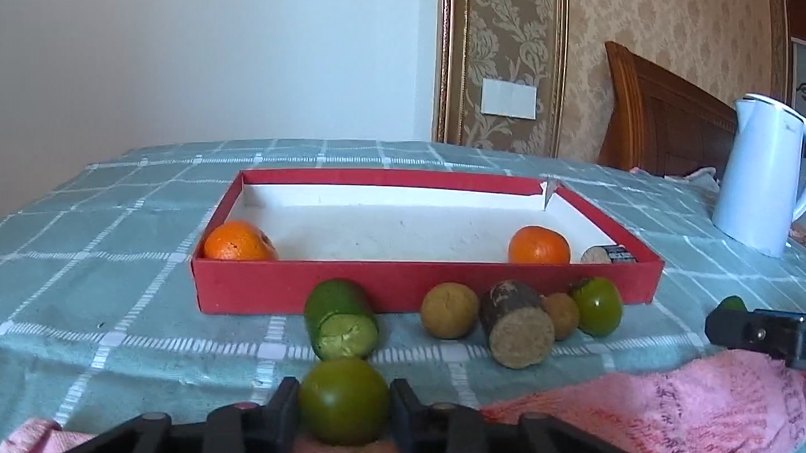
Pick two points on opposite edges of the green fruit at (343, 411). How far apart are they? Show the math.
Physical size: about 3.0 cm
Edges: (343, 358), (343, 444)
Size in pixels = 444 - 358 = 86 px
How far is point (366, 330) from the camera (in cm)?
18.6
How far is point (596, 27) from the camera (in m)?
0.922
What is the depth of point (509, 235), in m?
0.341
